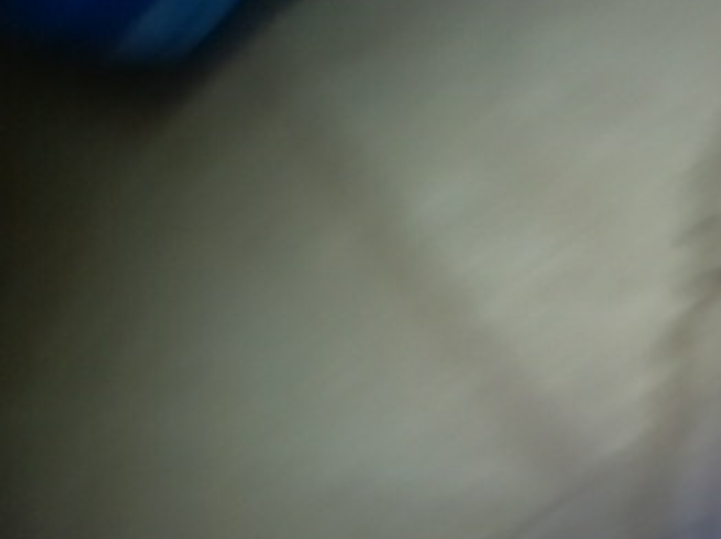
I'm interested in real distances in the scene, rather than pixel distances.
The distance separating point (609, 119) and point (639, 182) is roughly 0.007 m.
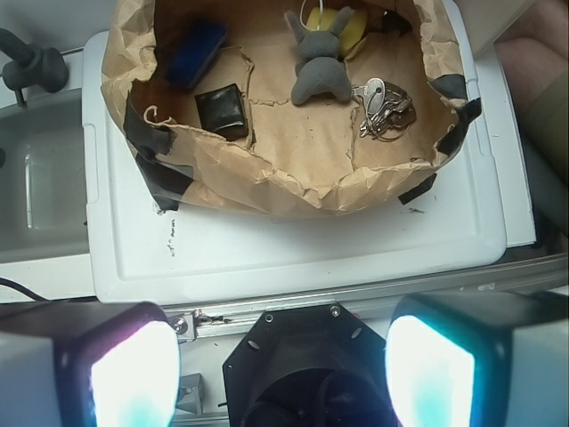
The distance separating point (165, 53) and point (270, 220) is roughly 0.201 m.
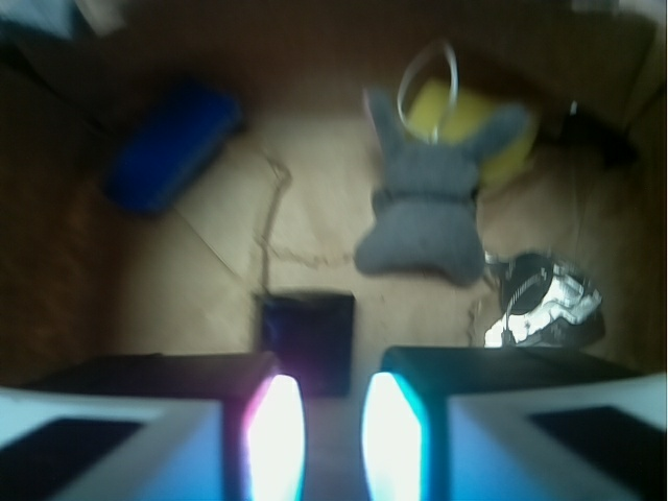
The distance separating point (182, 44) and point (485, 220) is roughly 0.157 m.
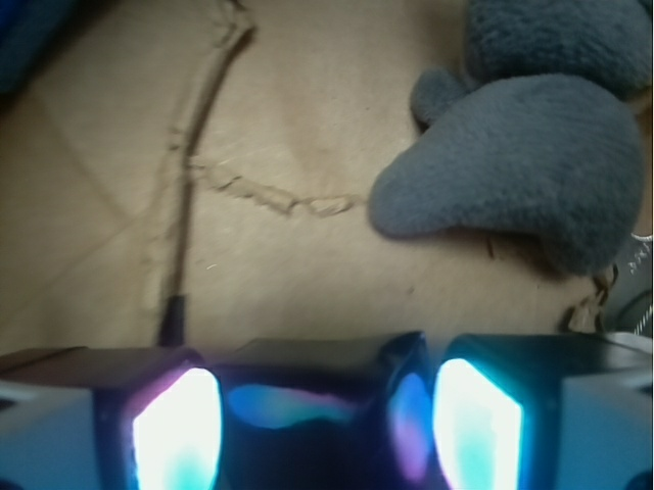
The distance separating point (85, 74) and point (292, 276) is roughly 0.072 m.
